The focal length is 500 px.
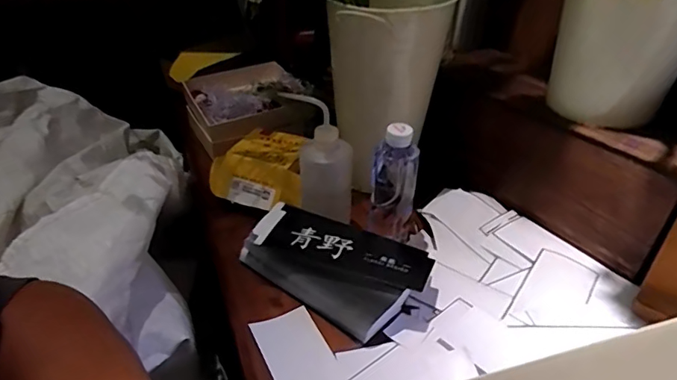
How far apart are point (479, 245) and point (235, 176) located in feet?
1.21

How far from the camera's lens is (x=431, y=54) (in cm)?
69.8

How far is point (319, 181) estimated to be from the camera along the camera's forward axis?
0.66 meters

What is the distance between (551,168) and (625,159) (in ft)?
0.34

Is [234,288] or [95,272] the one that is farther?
[234,288]

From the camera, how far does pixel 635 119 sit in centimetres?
66.5

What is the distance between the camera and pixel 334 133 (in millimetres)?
645

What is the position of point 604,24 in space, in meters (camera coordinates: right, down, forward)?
(0.296, -0.185, 0.597)

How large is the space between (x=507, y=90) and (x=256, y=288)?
461 mm

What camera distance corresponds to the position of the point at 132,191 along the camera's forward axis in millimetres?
583

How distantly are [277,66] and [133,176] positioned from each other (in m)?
0.47

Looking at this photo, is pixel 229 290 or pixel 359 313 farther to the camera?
pixel 229 290

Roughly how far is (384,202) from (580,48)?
11.52 inches

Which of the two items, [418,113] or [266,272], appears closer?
[266,272]

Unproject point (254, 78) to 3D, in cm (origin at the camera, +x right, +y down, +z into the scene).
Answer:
(-17.2, -22.5, 100.3)

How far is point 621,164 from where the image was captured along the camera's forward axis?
632 mm

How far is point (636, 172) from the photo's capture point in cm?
61.9

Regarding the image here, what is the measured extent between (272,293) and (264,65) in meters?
0.55

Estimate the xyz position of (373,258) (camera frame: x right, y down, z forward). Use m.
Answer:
(0.041, 0.083, 0.598)

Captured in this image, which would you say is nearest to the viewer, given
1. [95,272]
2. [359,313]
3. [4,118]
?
[95,272]

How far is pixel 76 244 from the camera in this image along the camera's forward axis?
0.53 m

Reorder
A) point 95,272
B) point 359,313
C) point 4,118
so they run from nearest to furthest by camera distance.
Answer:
1. point 95,272
2. point 359,313
3. point 4,118

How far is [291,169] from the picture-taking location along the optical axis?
0.75 metres
